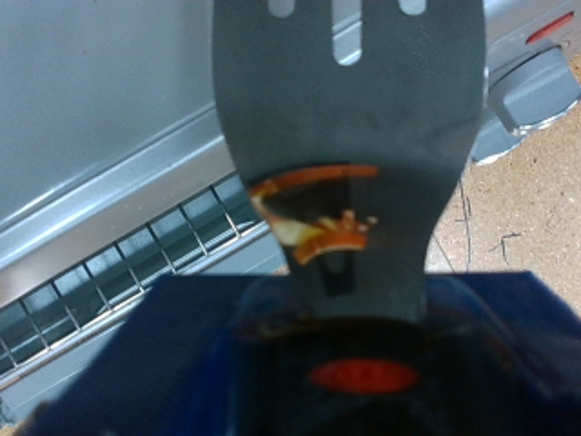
i need the depth for the point at (167, 182)
A. 4.4 in
B. 14.8 in
C. 6.5 in
D. 9.8 in

C.

Estimate how far from the lens the point at (157, 133) is.
A. 6.3 in
B. 9.1 in

A.

Let me know the depth of the point at (66, 195).
A. 21.9 in
B. 40.8 in
C. 6.3 in
D. 11.8 in

C.

For this image, determine the depth of the point at (182, 48).
A. 10.9 in
B. 6.3 in
C. 3.6 in
D. 2.1 in

B.

what depth is the point at (131, 69) at
A. 6.3 in
B. 0.9 in
C. 3.3 in
D. 1.8 in

A.

From the point at (167, 182), how far is the point at (66, 195)?
A. 1.1 in
B. 0.6 in

A.

how far apart the point at (180, 53) and the point at (157, 133)

0.9 in

What's the distance to the point at (129, 82) from the camera position?
A. 3.7 in
B. 6.3 in

B.

